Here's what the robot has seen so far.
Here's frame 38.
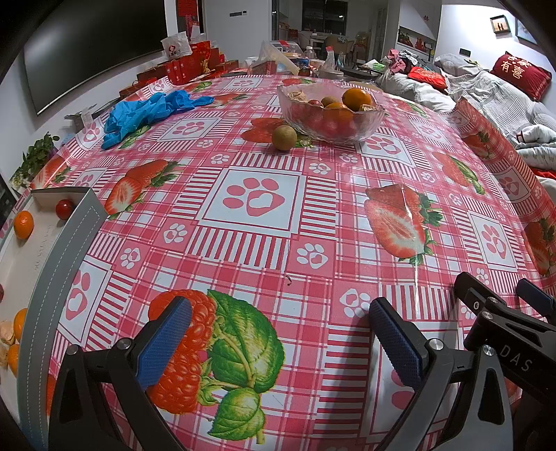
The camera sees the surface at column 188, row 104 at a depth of 0.297 meters.
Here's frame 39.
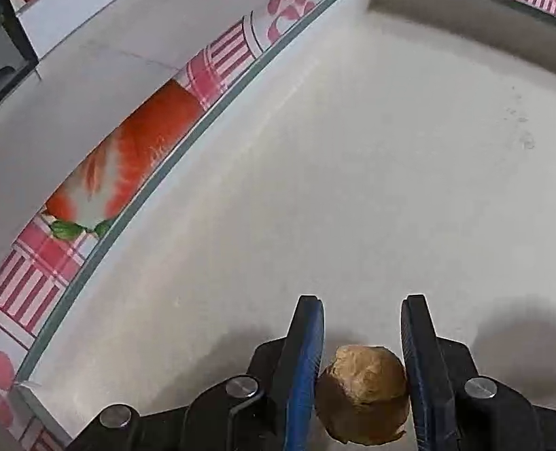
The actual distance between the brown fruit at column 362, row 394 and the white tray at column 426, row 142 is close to 0.129 meters.
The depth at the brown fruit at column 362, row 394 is 0.096 meters.
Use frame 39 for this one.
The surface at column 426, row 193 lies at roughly 0.170 meters from the camera.
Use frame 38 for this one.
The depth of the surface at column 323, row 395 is 0.085 meters.
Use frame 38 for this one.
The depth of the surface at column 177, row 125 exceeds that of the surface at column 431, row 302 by 0.150 meters.
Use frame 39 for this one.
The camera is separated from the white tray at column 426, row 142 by 0.184 meters.
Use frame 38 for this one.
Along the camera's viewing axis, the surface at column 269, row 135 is 0.227 meters out.
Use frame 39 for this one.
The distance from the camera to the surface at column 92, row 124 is 1.047 meters.
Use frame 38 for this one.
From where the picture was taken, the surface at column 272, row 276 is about 0.125 meters away.
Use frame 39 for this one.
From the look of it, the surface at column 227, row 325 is 0.153 meters from the camera.
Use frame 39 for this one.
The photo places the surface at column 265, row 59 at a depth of 0.177 meters.
